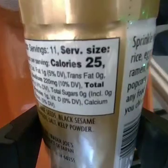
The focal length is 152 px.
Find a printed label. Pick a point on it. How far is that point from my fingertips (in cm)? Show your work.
Where the fingertips would meet: at (85, 111), depth ≈ 11.0 cm
Printed label: at (60, 126), depth ≈ 7.2 cm
Forward = object depth - fingertip depth = 7.2 - 11.0 = -3.8 cm
Right of the fingertips ≈ -1.5 cm
Down from the fingertips ≈ 0.0 cm
Total distance = sqrt(forward^2 + right^2 + down^2) = sqrt((-3.8)^2 + (-1.5)^2 + 0.0^2) = 4.1 cm
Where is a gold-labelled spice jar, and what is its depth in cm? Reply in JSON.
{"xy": [80, 70], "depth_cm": 6.0}
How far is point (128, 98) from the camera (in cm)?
6.7
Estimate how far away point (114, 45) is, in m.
0.057
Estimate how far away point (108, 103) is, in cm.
6.5
